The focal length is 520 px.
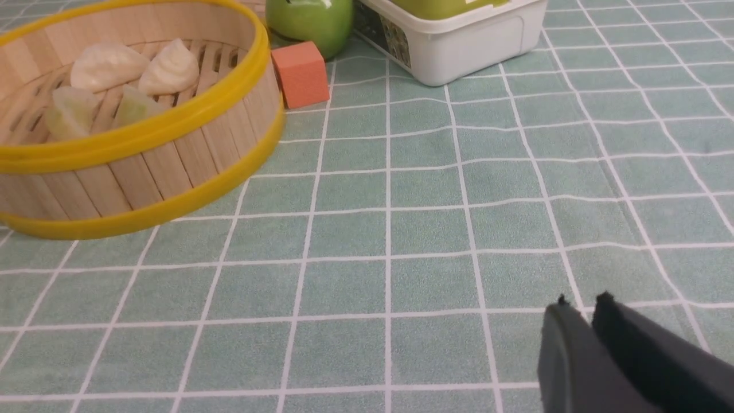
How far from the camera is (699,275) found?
0.879 feet

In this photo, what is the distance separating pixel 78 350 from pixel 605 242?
0.28 meters

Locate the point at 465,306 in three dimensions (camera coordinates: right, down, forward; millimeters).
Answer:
(44, 46, 265)

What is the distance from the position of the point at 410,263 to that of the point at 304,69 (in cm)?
19.1

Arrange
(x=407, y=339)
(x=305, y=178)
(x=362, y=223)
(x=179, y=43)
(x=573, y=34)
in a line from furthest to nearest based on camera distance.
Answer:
(x=573, y=34), (x=179, y=43), (x=305, y=178), (x=362, y=223), (x=407, y=339)

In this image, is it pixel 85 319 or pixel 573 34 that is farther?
pixel 573 34

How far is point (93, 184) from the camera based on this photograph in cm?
29.9

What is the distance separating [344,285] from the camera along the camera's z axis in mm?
281

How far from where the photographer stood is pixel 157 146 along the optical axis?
29.9 cm

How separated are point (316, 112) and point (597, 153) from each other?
0.21 meters

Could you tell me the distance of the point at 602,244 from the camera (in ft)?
0.94

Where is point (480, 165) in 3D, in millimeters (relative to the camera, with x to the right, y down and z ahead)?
(69, -34, 347)

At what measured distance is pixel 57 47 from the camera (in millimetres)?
425

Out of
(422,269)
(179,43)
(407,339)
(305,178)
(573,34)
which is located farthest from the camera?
(573,34)

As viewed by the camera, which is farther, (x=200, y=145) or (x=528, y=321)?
(x=200, y=145)

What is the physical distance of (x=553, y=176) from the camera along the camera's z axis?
0.33 m

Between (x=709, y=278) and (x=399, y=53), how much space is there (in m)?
0.28

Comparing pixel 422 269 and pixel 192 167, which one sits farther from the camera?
pixel 192 167

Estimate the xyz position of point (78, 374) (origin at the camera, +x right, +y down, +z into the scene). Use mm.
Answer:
(-145, 77, 254)

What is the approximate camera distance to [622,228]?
0.30m

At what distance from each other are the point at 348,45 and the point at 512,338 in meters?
0.34

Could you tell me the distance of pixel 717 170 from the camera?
325 mm

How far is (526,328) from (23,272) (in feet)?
0.94
